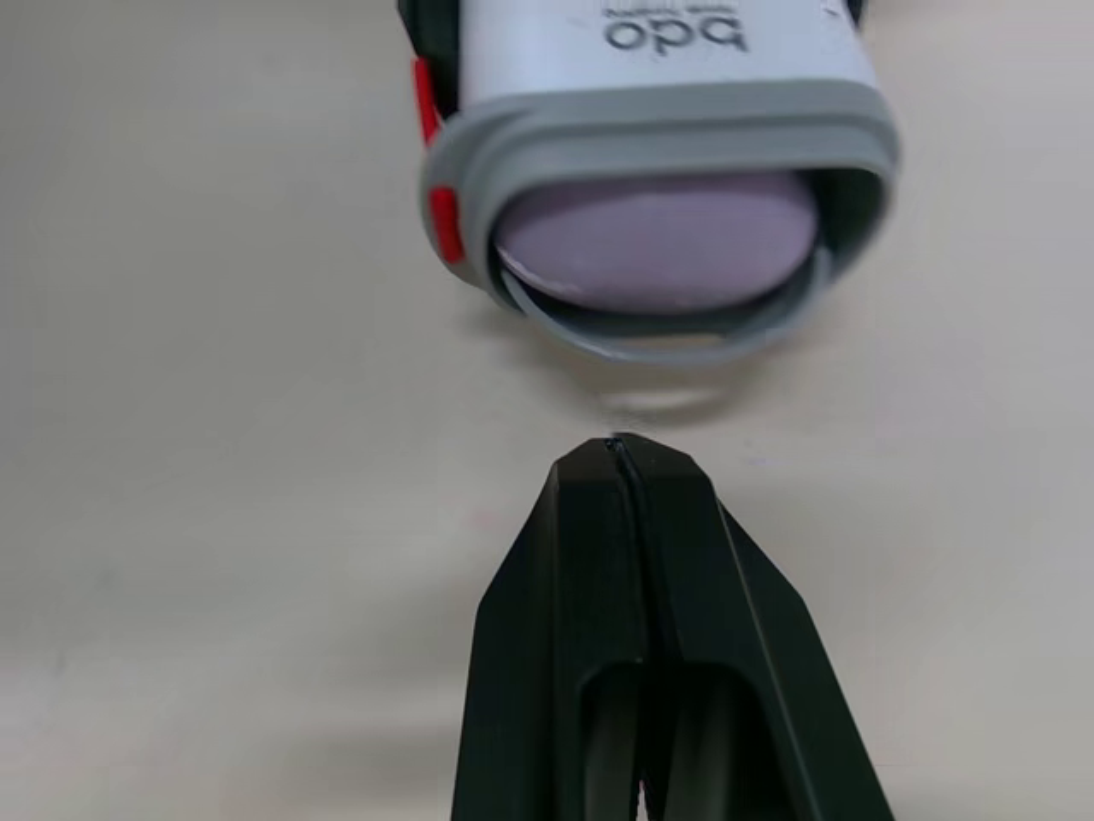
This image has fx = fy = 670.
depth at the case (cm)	9.4
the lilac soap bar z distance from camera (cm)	9.8
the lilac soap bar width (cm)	2.0
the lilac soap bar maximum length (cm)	4.8
